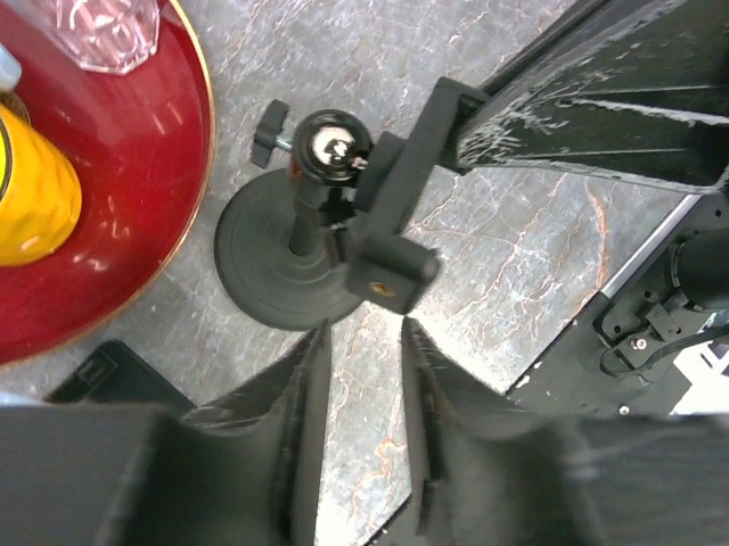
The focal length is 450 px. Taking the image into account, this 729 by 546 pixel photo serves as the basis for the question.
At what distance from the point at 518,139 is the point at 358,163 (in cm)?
5.3

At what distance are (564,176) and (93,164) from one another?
0.344 meters

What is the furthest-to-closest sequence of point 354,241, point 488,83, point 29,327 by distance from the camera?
point 29,327
point 488,83
point 354,241

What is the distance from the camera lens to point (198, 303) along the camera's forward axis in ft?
0.982

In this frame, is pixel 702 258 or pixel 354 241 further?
pixel 702 258

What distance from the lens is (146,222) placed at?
29.2 cm

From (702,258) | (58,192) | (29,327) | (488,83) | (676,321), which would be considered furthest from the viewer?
(676,321)

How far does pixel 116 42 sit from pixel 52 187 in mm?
100

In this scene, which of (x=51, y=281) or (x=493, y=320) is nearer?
(x=51, y=281)

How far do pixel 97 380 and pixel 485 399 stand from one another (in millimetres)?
270

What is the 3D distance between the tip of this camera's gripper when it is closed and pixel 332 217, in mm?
44

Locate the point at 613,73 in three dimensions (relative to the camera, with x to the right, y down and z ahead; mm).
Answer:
(67, -56, 122)

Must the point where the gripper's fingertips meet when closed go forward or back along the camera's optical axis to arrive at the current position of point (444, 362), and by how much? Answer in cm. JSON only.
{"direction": "back", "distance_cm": 4.4}

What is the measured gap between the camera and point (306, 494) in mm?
86

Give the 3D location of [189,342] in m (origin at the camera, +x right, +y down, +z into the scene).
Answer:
(-0.121, 0.046, 0.297)

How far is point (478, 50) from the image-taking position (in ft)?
1.150

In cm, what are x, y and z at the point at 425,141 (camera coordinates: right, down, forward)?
(1.6, -4.0, 13.4)

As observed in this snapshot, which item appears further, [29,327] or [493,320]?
[493,320]

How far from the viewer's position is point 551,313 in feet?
1.144

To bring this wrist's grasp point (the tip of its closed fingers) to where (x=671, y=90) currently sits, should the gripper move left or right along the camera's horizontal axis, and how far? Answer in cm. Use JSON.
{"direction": "right", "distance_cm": 8.5}

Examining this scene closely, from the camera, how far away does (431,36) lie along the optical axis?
0.343 m

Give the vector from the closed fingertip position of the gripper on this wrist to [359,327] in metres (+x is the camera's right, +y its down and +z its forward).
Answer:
(-0.007, 0.019, 0.170)

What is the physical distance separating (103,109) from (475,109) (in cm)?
26.2

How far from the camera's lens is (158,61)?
0.300 meters

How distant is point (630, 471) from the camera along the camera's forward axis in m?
0.032

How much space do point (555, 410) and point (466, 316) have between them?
102 millimetres

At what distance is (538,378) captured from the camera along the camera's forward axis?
0.342 meters
